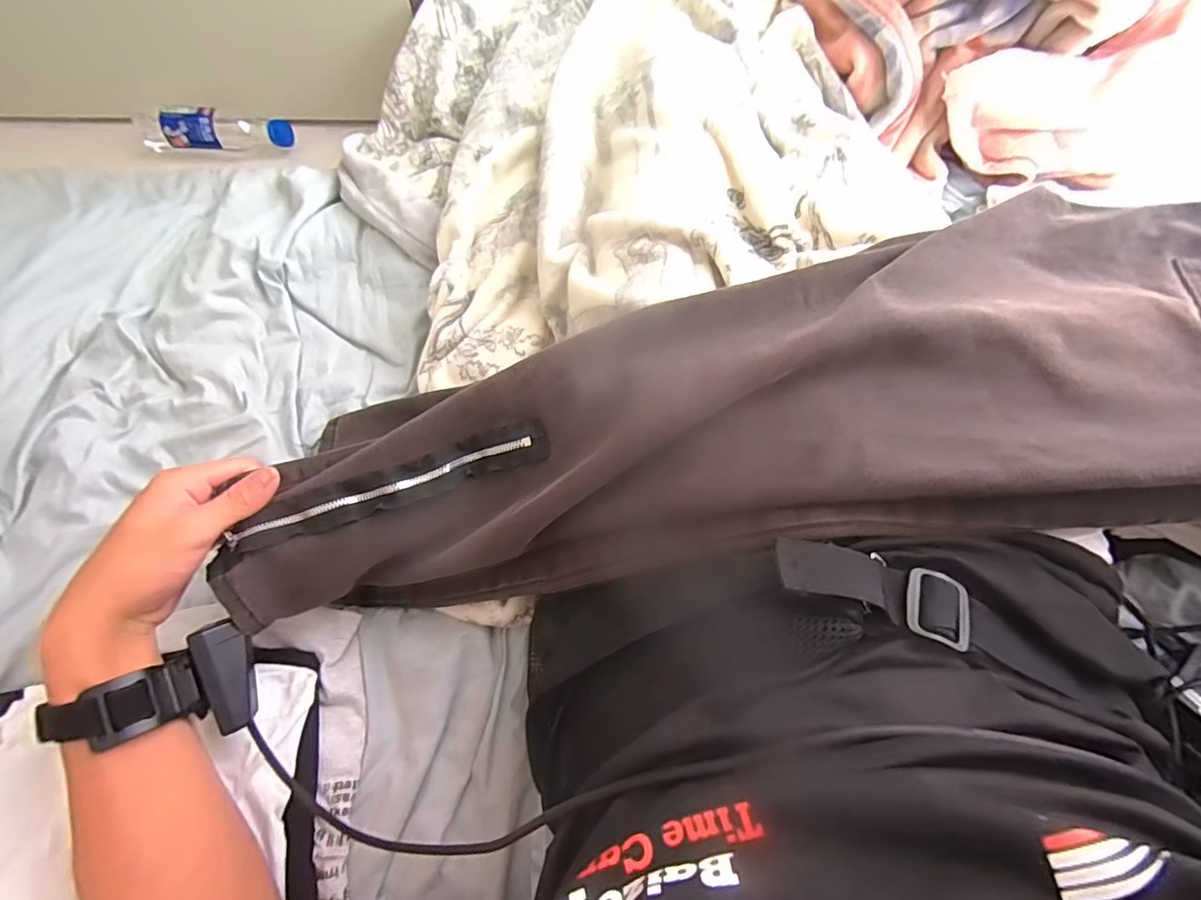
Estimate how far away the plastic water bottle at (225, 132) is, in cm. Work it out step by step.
Edge pixels: (140, 129), (295, 130)
Actual span ≈ 20.9 cm
Span in the image = sqrt((295 - 140)^2 + (130 - 129)^2) = 155 px
Focal length ≈ 520 px
Distance from the camera = focal length * actual span / span in the image = 520 * 20.9 / 155 = 70.1 cm
